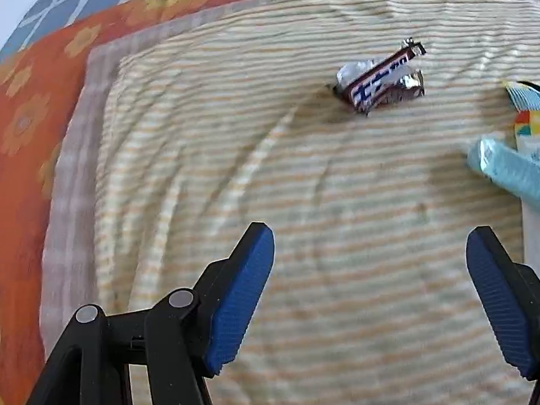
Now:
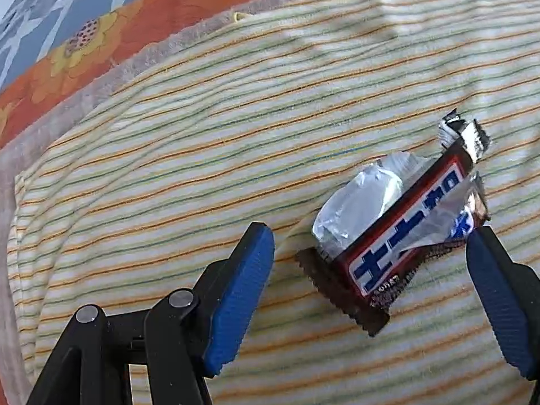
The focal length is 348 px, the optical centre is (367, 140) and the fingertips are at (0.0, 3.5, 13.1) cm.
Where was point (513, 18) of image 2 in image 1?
[466, 18]
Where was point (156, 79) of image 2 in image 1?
[247, 16]
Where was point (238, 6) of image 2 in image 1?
out of view
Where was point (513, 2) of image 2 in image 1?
[470, 10]
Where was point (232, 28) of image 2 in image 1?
out of view
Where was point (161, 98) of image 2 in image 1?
[251, 26]
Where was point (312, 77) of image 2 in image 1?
[342, 28]
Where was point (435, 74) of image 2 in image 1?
[410, 35]
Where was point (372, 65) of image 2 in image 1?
[376, 27]
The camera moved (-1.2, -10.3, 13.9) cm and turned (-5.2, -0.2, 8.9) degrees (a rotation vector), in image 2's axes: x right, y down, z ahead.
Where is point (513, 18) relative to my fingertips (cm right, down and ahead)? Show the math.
Match in image 1: (466, 18)
Lens distortion: too large to triangulate
Depth by eye ≈ 21.0 cm
Right of the camera ≈ 9.9 cm
Down from the camera ≈ -8.2 cm
From the fingertips = (right, down, depth) - fingertips = (9.9, -8.2, 21.0) - (0.0, 3.5, 13.1) = (9.9, -11.7, 7.9) cm
Between the fingers? no
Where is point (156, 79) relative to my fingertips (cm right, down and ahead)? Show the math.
Match in image 1: (247, 16)
Lens distortion: too large to triangulate
Depth by eye ≈ 18.9 cm
Right of the camera ≈ -13.4 cm
Down from the camera ≈ -3.9 cm
From the fingertips = (right, down, depth) - fingertips = (-13.4, -3.9, 18.9) - (0.0, 3.5, 13.1) = (-13.4, -7.4, 5.8) cm
Between the fingers? no
